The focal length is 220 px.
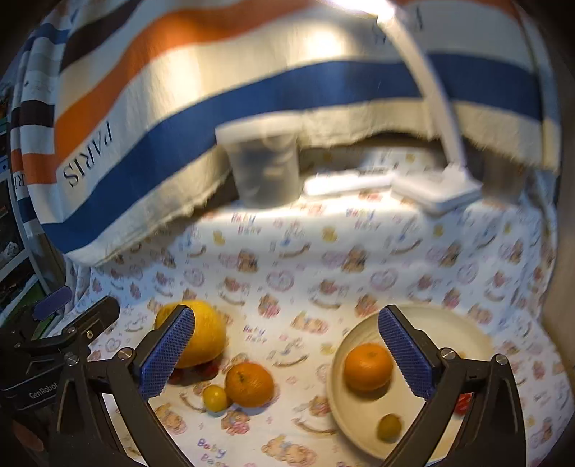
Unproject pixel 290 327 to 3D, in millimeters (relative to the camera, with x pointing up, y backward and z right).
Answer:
(-111, -273, 4)

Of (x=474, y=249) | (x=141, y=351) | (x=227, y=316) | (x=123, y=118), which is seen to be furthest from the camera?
(x=227, y=316)

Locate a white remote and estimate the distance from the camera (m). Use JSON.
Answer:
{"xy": [349, 180], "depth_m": 0.264}

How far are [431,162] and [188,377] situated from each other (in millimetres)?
453

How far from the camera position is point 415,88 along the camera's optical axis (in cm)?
21.0

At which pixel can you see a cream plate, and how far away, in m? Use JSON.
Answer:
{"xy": [431, 323], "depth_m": 0.217}

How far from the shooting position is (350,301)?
0.273 metres

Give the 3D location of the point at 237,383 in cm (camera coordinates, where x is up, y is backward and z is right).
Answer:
(-13.1, -17.1, -4.7)

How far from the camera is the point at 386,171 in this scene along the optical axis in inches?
10.64

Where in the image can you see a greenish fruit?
[389, 426]

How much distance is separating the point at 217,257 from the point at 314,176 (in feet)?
0.550

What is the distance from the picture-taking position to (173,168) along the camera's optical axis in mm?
209

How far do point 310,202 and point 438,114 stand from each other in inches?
7.72

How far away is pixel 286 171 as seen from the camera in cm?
24.1

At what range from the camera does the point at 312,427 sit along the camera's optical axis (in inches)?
5.94

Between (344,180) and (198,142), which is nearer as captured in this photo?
(198,142)

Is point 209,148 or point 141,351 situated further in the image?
point 209,148

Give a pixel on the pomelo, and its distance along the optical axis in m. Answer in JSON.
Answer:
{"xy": [205, 341], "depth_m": 0.196}

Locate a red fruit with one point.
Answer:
(464, 401)

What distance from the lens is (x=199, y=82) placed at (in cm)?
19.3

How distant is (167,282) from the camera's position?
0.319m

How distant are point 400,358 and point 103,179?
35.6 centimetres
